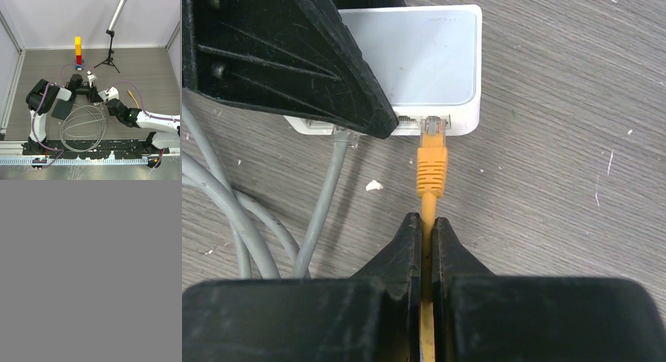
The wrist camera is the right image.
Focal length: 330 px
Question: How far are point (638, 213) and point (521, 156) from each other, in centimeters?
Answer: 8.5 centimeters.

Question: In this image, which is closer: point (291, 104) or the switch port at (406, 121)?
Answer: Point (291, 104).

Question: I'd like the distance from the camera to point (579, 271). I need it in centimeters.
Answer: 20.3 centimeters.

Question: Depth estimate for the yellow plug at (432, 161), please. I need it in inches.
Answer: 5.5 inches.

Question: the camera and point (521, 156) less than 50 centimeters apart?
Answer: Yes.

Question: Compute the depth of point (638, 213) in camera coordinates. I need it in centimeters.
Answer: 20.7 centimeters.

